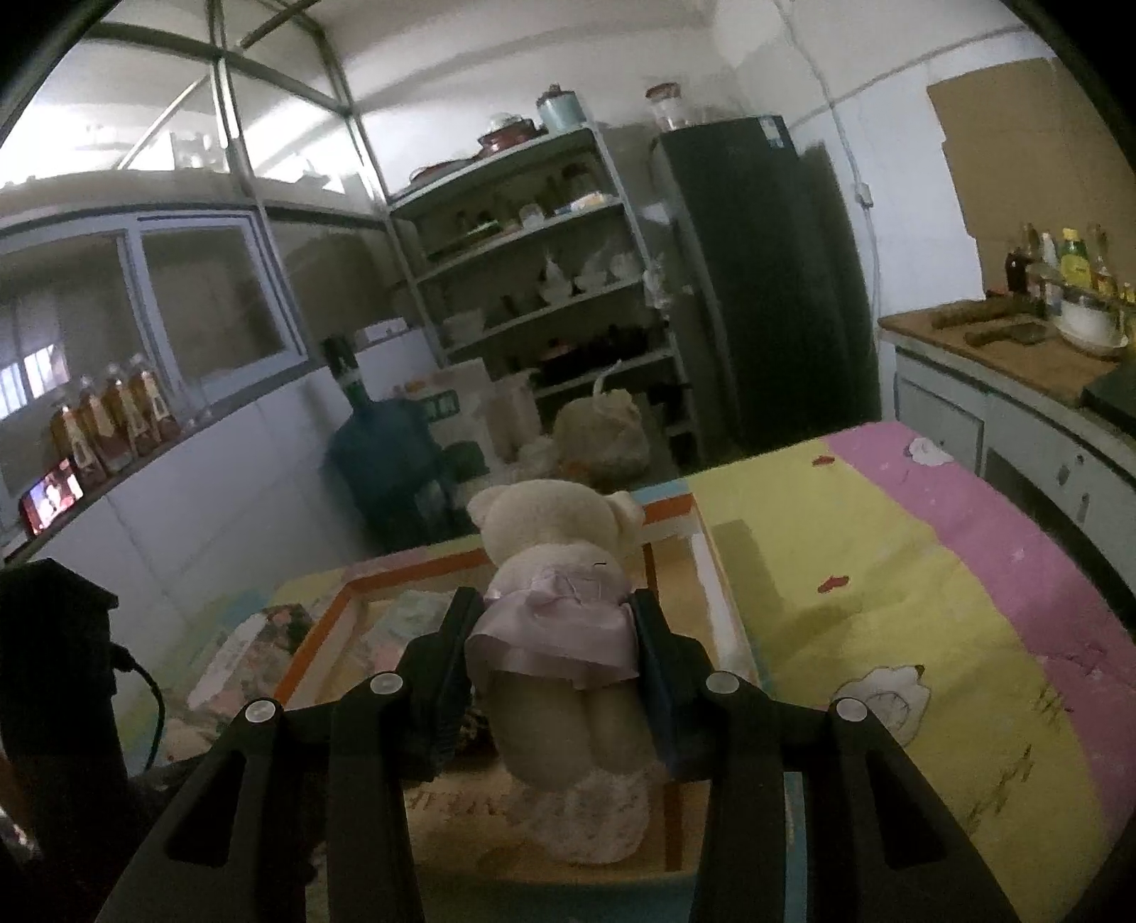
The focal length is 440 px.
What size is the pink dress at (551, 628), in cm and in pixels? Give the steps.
Real size ≈ 3.7 cm
Edges: (473, 630), (634, 626)
Size in the image = √((634 - 473)² + (630 - 626)²) = 161 px
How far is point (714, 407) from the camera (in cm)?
200.1
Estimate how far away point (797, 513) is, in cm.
26.8
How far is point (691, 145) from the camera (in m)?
1.202
